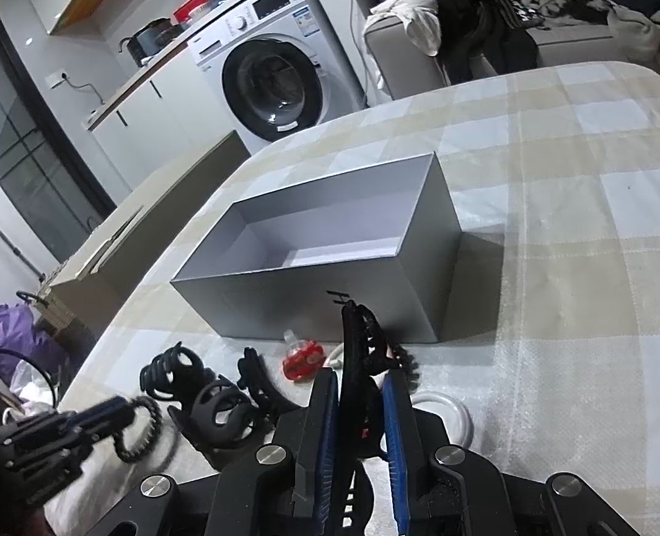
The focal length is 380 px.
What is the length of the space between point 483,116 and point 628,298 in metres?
0.296

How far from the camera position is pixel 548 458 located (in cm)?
12.3

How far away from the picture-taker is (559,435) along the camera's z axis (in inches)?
5.00

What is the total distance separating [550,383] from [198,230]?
1.569 ft

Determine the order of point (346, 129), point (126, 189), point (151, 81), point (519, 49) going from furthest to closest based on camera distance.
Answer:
point (126, 189), point (151, 81), point (519, 49), point (346, 129)

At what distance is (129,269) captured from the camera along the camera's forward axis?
0.541 m

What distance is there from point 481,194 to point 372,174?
3.61 inches

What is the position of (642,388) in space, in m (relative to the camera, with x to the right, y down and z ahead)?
(0.134, 0.052, 0.118)

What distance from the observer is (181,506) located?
0.064 meters

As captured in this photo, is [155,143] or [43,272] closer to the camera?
[43,272]

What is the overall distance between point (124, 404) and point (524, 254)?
290 mm

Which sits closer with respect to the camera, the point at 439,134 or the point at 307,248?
the point at 307,248

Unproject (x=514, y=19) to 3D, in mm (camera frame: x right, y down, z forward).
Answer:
(569, -811, 932)

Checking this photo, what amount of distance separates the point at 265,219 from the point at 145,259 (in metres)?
0.348

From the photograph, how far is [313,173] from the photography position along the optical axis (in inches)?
18.34

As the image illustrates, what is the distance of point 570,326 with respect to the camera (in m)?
0.161

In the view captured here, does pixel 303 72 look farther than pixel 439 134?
Yes

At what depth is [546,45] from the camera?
80.0 cm

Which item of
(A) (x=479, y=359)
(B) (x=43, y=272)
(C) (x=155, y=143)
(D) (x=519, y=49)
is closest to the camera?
(A) (x=479, y=359)

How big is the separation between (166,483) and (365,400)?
2.48 inches

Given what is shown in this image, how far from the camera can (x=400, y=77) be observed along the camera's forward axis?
1051 millimetres

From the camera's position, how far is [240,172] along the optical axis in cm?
63.7

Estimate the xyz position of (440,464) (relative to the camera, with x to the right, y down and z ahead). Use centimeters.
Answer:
(2.2, 4.1, 7.0)
